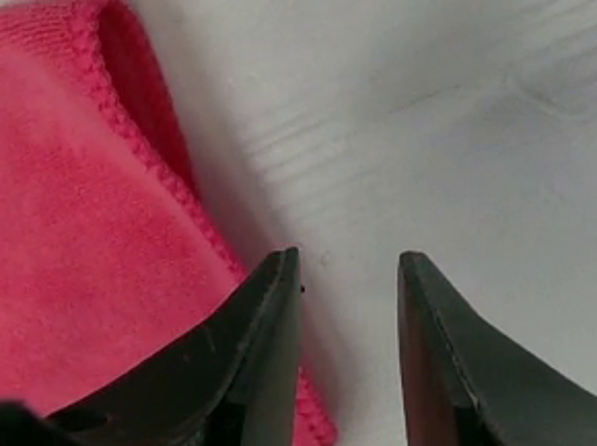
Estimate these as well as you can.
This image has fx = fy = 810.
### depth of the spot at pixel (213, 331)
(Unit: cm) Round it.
about 10 centimeters

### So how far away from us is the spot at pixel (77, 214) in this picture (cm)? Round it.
about 20 centimeters

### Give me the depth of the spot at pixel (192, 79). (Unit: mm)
about 181 millimeters

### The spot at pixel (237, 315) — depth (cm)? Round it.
about 11 centimeters

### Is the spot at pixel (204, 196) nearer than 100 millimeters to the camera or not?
no

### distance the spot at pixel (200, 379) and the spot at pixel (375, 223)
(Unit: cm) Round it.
about 11 centimeters

